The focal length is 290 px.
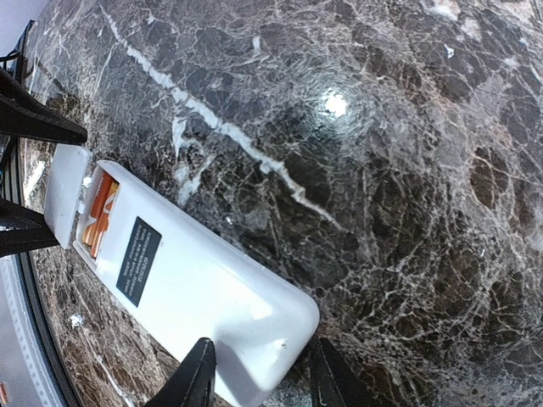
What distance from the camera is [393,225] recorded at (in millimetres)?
89

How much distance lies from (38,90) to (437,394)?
15.97 inches

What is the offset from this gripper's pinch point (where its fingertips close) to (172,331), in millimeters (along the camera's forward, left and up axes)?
(10, 36, 2)

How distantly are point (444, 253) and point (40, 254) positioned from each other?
283 millimetres

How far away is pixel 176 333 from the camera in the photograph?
103 mm

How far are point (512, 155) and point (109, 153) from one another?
19.7 centimetres

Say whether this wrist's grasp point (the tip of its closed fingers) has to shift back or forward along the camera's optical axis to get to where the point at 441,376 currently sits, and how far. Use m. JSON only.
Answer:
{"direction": "back", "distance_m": 0.018}

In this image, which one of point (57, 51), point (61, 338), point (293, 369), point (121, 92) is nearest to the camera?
point (293, 369)

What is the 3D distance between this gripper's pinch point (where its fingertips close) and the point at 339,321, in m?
0.029

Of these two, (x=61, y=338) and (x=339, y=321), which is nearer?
(x=339, y=321)

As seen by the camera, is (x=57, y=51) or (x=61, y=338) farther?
(x=57, y=51)

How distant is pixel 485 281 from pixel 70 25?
38.7 cm

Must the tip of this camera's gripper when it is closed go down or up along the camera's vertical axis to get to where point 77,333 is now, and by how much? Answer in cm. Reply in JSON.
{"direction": "down", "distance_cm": 4.2}

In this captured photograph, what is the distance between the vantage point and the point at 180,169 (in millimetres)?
130

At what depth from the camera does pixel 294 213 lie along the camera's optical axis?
10.5 centimetres

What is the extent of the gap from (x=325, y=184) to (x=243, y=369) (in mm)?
71

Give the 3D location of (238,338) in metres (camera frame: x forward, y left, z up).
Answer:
(0.091, 0.008, -0.046)

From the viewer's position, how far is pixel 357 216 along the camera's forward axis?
3.74 inches

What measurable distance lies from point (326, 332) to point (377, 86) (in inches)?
3.57

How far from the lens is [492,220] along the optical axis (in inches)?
2.93

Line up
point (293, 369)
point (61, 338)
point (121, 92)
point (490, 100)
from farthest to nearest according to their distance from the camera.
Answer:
point (61, 338)
point (121, 92)
point (293, 369)
point (490, 100)

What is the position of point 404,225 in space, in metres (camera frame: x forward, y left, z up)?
(0.088, -0.046, -0.007)

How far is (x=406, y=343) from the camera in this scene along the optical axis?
83 mm

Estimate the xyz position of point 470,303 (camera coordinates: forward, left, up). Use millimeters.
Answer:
(75, -68, -33)

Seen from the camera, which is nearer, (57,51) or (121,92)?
(121,92)

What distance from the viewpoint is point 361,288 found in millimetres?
92

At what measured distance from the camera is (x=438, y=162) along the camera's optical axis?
0.084 meters
